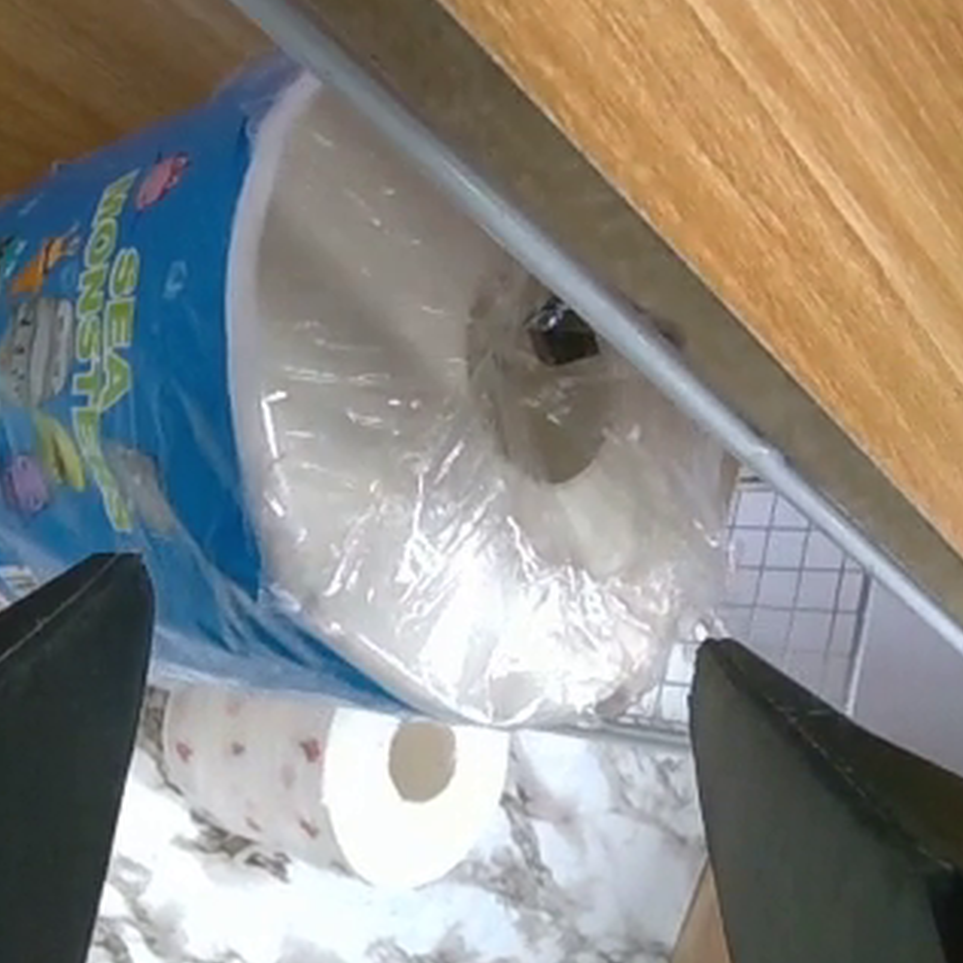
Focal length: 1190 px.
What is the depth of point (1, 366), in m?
0.189
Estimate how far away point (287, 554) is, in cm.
15.1
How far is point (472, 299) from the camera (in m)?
0.169
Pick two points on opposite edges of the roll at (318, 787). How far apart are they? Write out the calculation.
Actual span ≈ 15.1 cm
Edge pixels: (162, 761), (491, 817)
Span in the image = √((491 - 162)² + (817 - 761)²) = 334 px
